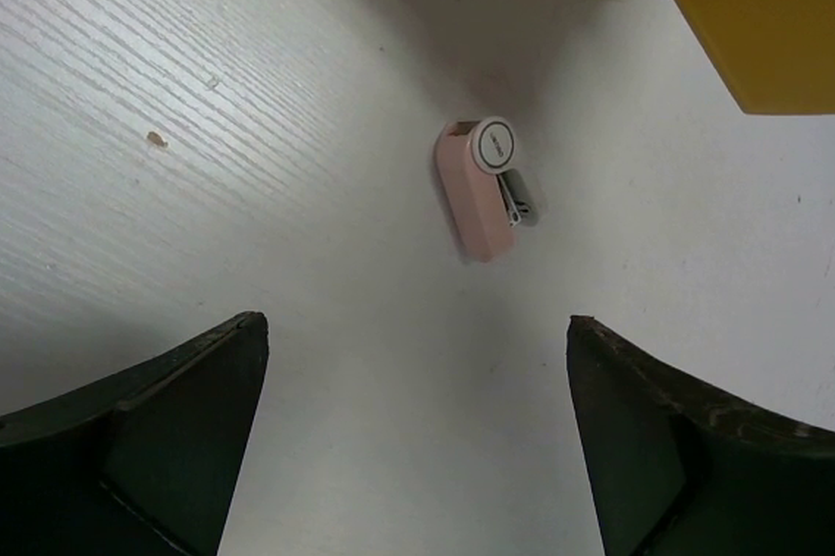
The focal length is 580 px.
Which way, and how far, should the hand shift sideways to be centered on the ajar yellow half-round drawer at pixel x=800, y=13 (cm)?
Answer: right: 12.5 cm
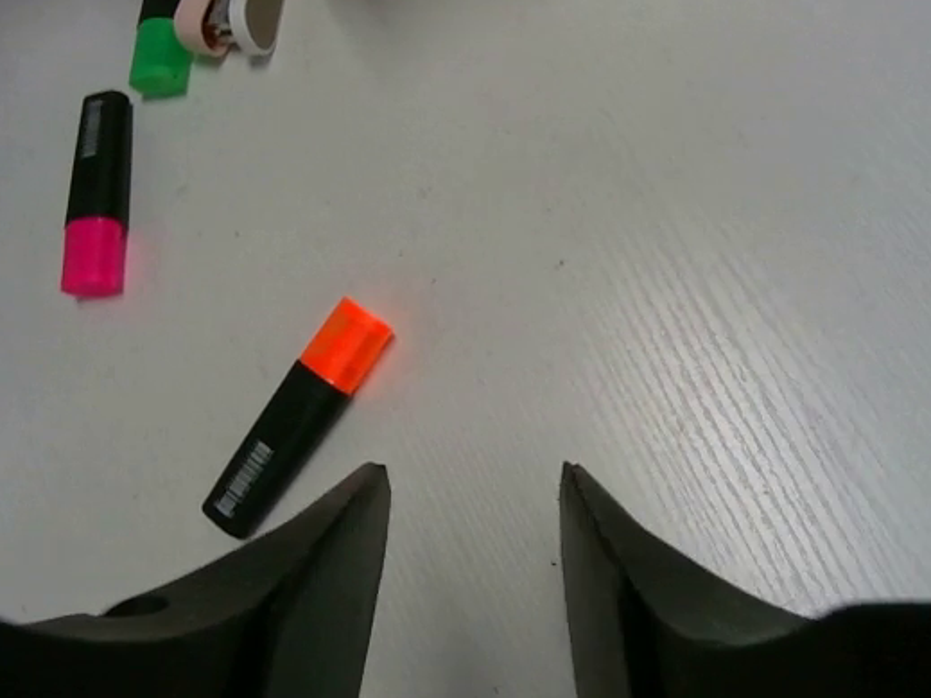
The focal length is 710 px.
Which way, and how far, should the hand shift sideways to be centered on the orange highlighter at pixel x=316, y=392 (cm)?
Answer: left: 6.9 cm
